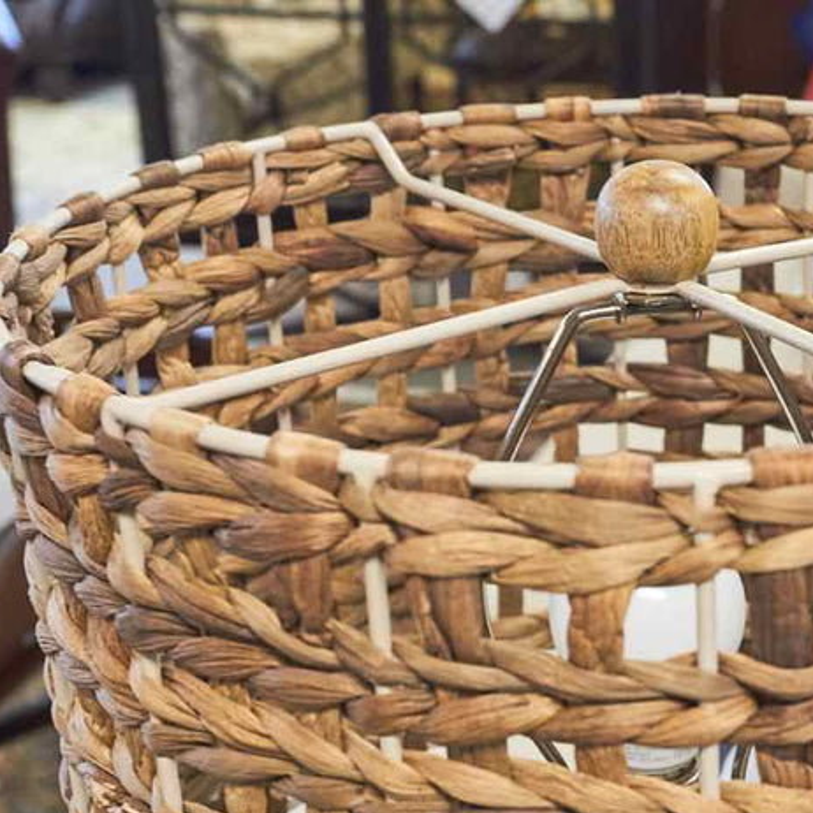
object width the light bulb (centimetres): 6
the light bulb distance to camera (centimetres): 77
